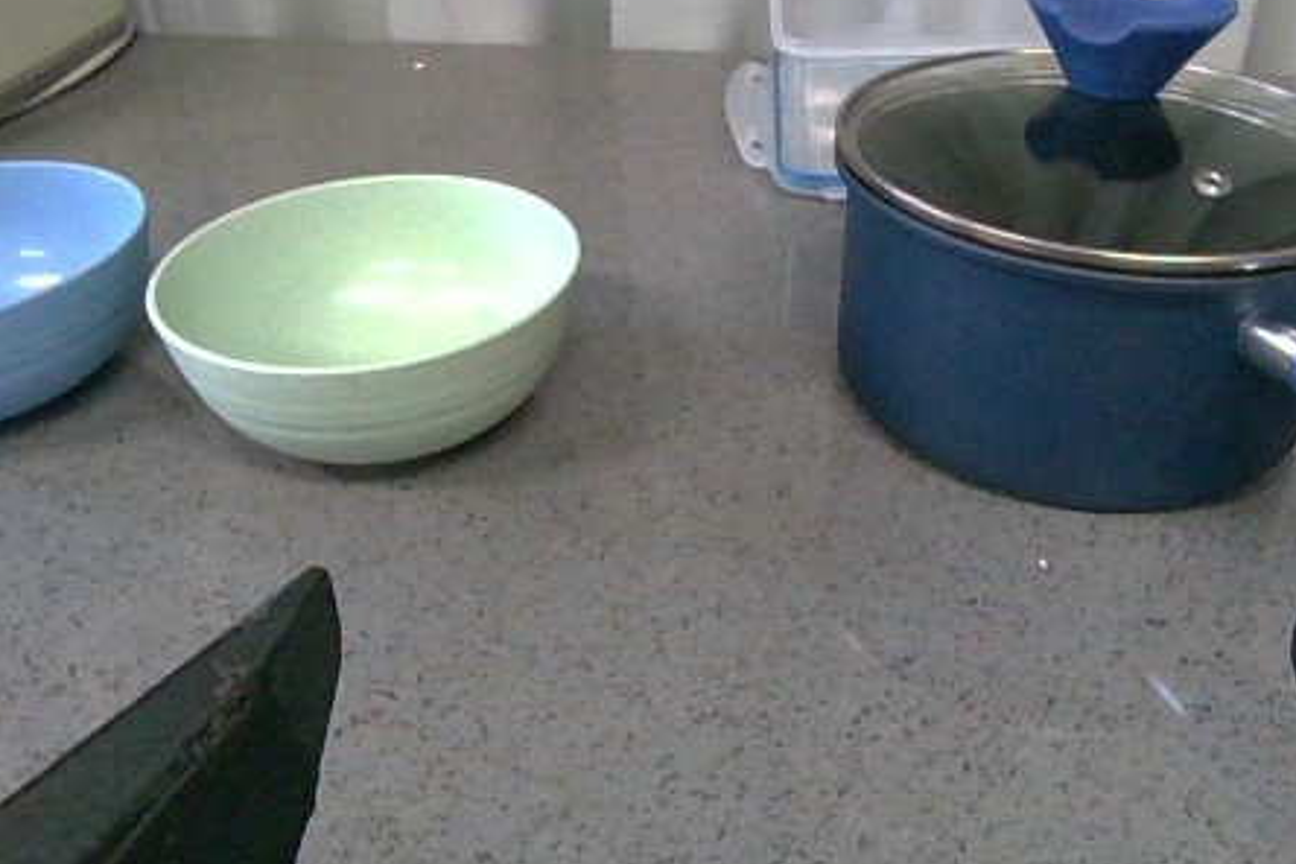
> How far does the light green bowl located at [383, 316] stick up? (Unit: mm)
56 millimeters.
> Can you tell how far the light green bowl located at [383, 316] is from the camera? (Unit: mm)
427 millimeters.
